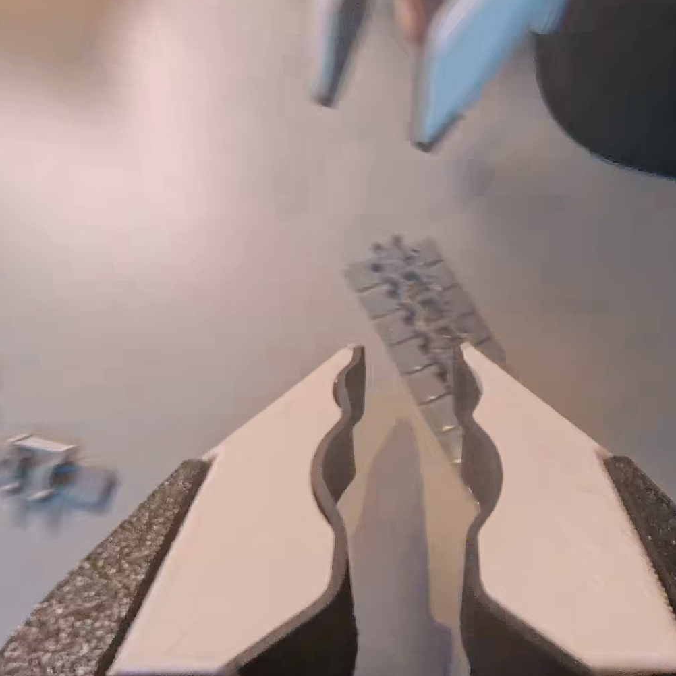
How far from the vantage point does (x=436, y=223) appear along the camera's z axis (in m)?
0.22

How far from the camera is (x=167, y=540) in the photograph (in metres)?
0.08

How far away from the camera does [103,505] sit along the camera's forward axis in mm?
169

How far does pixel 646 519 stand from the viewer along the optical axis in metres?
0.07

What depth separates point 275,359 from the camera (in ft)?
0.63

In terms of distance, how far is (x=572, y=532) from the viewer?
0.07 metres

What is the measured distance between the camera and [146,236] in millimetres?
212

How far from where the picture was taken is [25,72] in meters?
0.24
